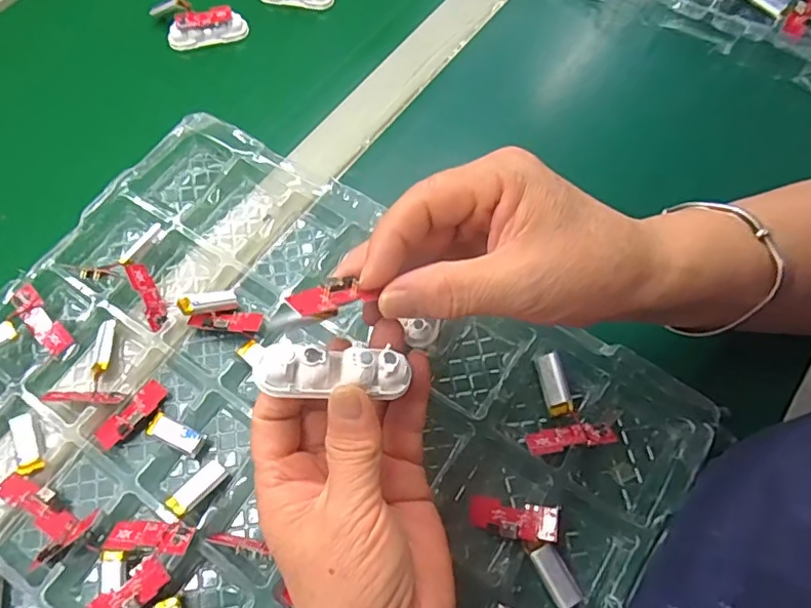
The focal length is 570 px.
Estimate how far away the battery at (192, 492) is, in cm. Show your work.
Edges: (171, 512), (222, 465)
Actual span ~ 3.7 cm
Apparent span = sqrt((222 - 171)**2 + (512 - 465)**2) = 69 px
Distance from the camera = focal length * actual span / apparent span = 570 * 3.7 / 69 = 30.6 cm
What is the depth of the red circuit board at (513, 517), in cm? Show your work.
Edges: (469, 513), (559, 528)
Actual span ~ 4.6 cm
Apparent span = sqrt((559 - 469)**2 + (528 - 513)**2) = 91 px
Distance from the camera = focal length * actual span / apparent span = 570 * 4.6 / 91 = 28.8 cm
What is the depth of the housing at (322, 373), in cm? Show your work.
Edges: (251, 366), (412, 376)
Actual span ~ 6.4 cm
Apparent span = sqrt((412 - 251)**2 + (376 - 366)**2) = 161 px
Distance from the camera = focal length * actual span / apparent span = 570 * 6.4 / 161 = 22.7 cm
